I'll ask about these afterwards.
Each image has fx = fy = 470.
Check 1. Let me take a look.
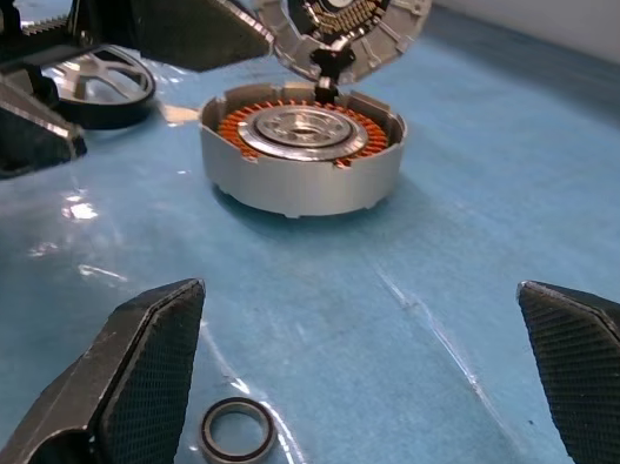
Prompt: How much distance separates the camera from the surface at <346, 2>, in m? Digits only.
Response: 0.230

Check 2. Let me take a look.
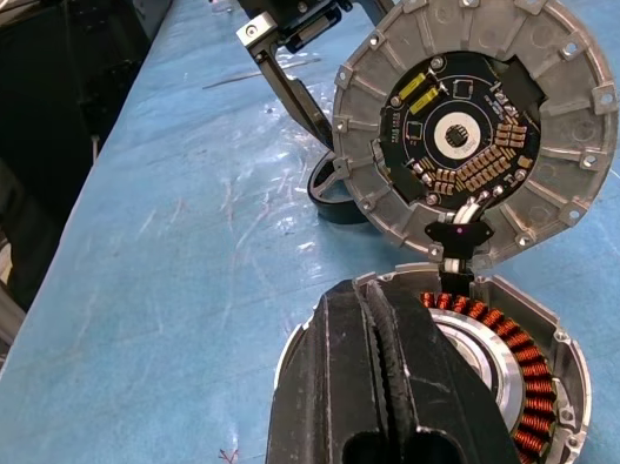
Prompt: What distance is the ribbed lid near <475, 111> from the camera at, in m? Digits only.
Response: 0.160

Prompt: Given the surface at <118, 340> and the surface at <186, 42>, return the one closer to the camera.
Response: surface at <118, 340>

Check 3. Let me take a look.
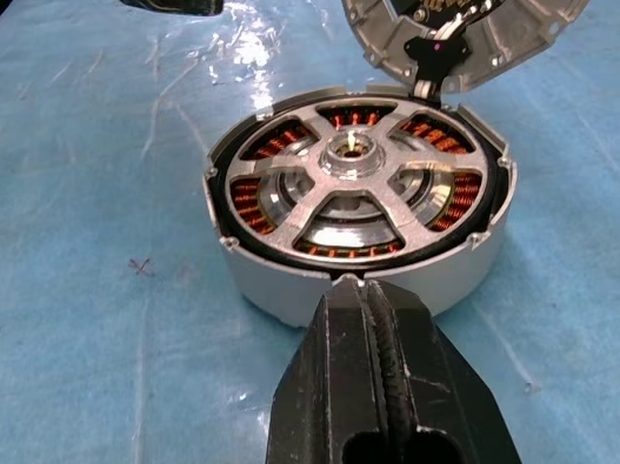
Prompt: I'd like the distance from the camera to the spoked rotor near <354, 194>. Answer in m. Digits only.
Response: 0.132

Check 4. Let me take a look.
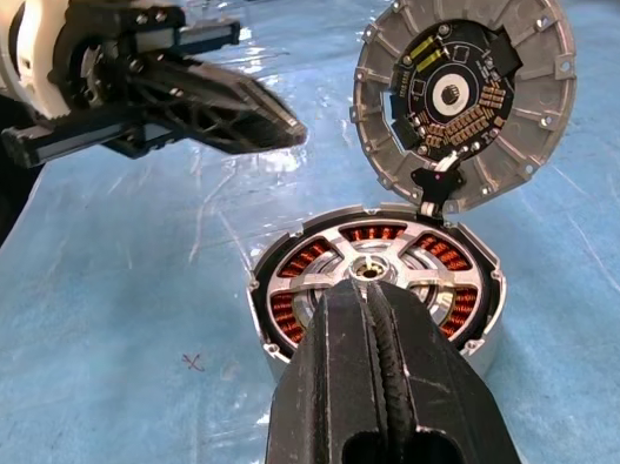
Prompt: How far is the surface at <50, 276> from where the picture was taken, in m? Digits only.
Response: 0.268

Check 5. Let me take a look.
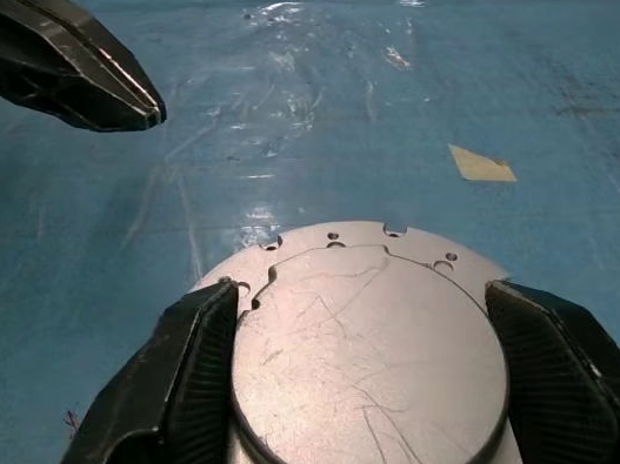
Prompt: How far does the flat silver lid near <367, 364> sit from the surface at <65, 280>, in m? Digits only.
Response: 0.131

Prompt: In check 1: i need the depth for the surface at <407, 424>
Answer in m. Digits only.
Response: 0.134

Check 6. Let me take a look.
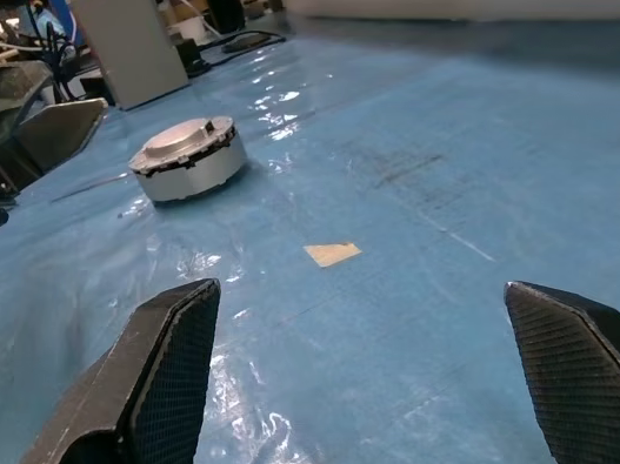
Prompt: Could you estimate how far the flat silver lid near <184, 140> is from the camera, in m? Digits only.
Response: 0.350

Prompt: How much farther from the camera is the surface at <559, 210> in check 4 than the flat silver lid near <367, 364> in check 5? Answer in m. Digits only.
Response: 0.164

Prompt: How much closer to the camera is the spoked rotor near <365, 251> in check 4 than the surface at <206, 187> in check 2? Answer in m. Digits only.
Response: 0.166

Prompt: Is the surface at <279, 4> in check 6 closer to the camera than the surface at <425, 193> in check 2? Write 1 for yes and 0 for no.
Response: 0

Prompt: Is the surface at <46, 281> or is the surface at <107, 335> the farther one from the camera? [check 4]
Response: surface at <46, 281>

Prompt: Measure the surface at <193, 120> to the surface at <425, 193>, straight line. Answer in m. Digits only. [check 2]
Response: 0.321

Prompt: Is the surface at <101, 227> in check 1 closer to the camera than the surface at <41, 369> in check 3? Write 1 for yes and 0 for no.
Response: 0

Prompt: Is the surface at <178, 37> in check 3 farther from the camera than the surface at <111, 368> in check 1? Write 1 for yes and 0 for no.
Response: 1

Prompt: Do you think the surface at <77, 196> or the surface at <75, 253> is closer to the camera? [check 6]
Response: surface at <75, 253>

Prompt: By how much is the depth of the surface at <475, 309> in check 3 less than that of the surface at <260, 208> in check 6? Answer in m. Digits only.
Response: 0.191

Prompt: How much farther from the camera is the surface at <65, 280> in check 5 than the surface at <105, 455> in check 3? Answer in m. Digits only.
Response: 0.043

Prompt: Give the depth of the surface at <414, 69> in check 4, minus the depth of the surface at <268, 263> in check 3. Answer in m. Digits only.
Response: 0.061

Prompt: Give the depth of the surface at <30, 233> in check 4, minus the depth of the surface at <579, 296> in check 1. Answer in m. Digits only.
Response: 0.221

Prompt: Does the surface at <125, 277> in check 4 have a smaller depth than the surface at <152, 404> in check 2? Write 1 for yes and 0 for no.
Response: 0

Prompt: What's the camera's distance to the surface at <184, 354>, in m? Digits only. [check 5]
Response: 0.072

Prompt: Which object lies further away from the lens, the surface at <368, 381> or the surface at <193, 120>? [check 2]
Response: surface at <193, 120>

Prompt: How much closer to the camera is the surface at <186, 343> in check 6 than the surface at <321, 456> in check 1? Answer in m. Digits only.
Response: 0.045

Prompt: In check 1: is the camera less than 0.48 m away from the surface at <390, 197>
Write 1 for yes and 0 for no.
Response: 1

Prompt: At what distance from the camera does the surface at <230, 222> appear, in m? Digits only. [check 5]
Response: 0.192

